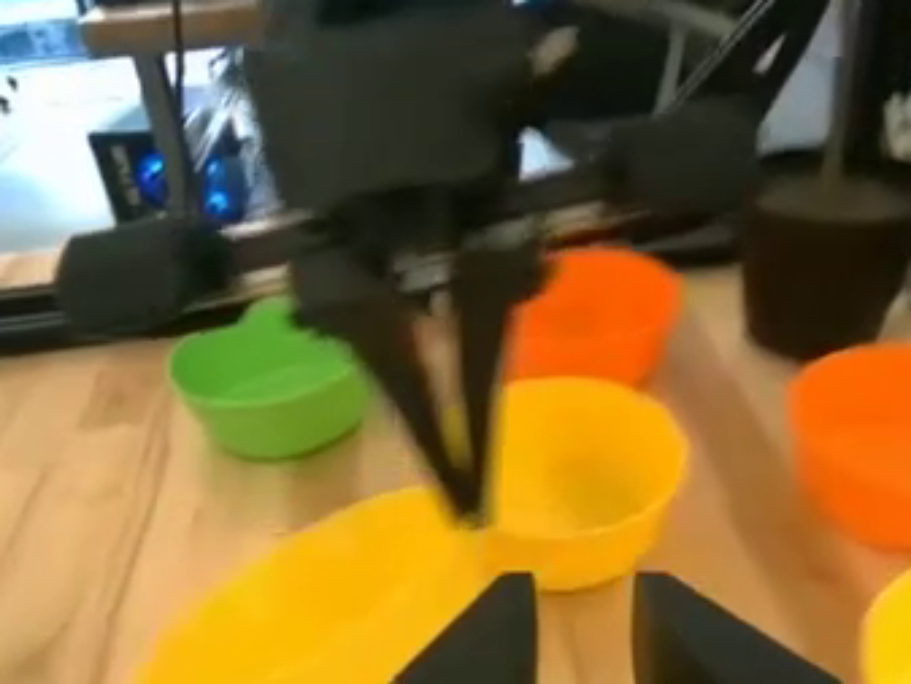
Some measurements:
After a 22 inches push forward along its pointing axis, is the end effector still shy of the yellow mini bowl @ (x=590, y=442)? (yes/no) No.
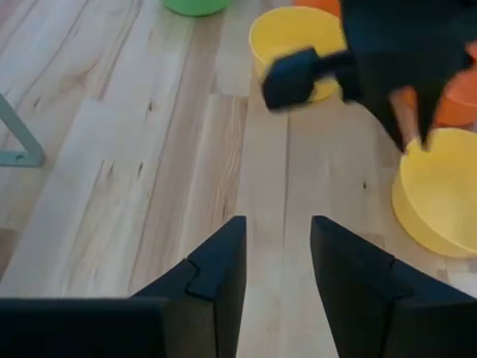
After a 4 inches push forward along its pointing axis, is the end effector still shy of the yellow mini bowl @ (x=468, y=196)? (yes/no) Yes.
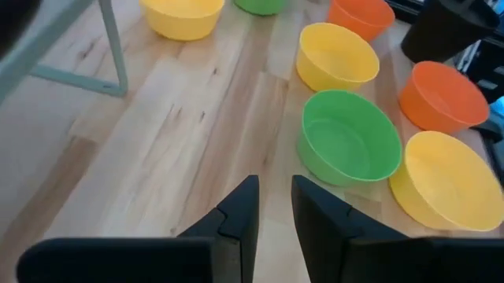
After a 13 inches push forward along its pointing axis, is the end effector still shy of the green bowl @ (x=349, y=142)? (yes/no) No.
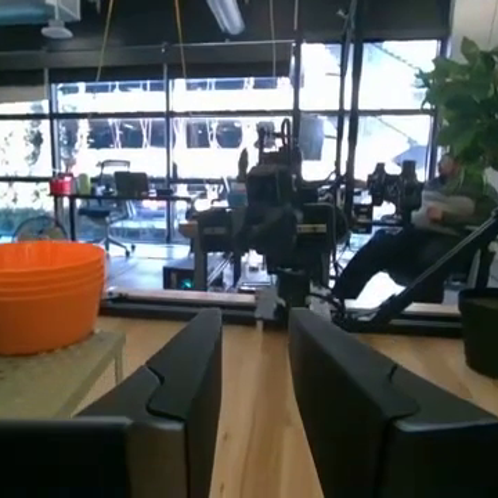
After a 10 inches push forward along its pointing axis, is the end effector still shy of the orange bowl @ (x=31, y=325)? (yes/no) No.
